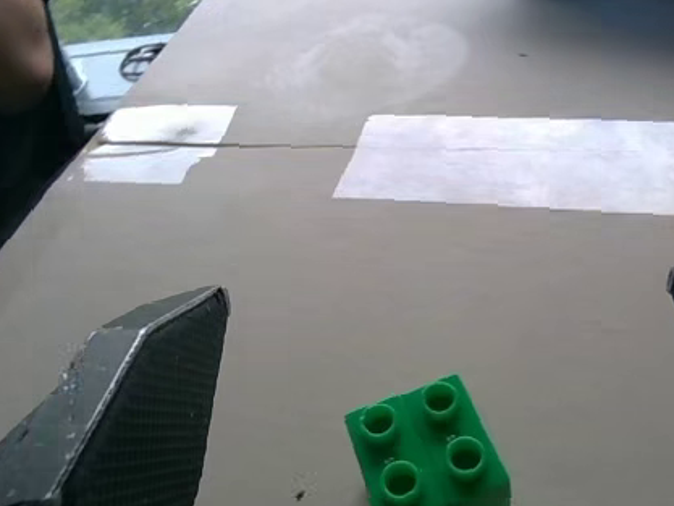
A string stretched from the surface at x=99, y=458 to the surface at x=309, y=86 would measure twenty-nine centimetres.
A string stretched from the surface at x=28, y=57 to the surface at x=55, y=220 would measure twenty centimetres.
A string stretched from the surface at x=564, y=409 to the surface at x=433, y=7 would measure twenty-seven centimetres.
